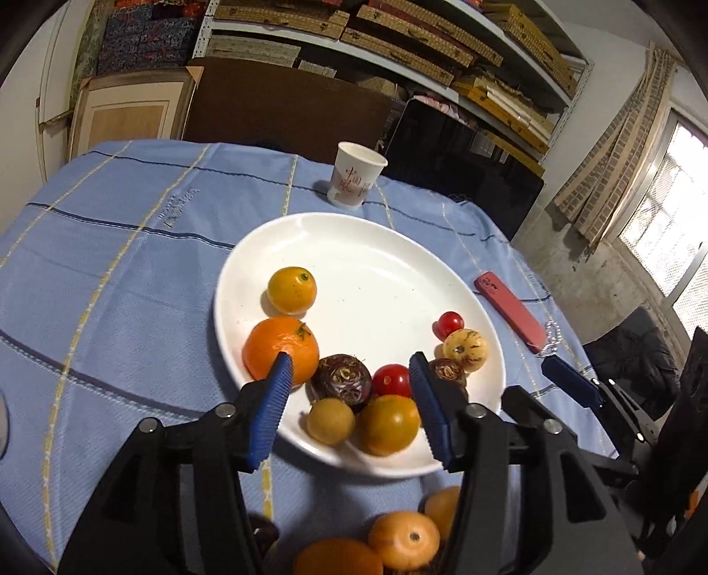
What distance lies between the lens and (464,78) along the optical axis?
0.960 meters

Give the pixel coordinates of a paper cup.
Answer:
(356, 181)

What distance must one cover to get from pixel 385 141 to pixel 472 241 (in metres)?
0.837

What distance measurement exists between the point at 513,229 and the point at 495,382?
62.52 inches

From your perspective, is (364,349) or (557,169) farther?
(557,169)

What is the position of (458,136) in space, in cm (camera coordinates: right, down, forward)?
(48.9, -70.2, 101.5)

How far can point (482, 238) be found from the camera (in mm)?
510

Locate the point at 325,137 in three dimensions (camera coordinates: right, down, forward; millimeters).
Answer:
(-103, -651, 1020)

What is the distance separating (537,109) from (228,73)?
1662 mm

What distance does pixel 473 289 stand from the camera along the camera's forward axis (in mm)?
364

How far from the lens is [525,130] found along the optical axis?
1.041 m

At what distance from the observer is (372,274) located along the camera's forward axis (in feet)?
0.931

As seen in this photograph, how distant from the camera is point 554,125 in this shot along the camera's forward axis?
1.058 meters

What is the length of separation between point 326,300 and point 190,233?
0.154 m

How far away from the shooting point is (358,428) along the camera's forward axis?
0.490 ft

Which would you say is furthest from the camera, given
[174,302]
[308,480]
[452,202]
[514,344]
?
[452,202]

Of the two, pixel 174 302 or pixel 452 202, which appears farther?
pixel 452 202

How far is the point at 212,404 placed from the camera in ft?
0.478

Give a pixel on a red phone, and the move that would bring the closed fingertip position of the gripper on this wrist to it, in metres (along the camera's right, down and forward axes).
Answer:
(508, 307), offset (0.236, -0.011, 0.224)

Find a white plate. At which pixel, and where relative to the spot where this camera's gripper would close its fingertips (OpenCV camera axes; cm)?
(375, 266), offset (2.8, -6.2, 16.2)

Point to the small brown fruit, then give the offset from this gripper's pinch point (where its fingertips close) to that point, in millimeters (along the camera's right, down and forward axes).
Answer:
[331,420], offset (-10, 33, 1)
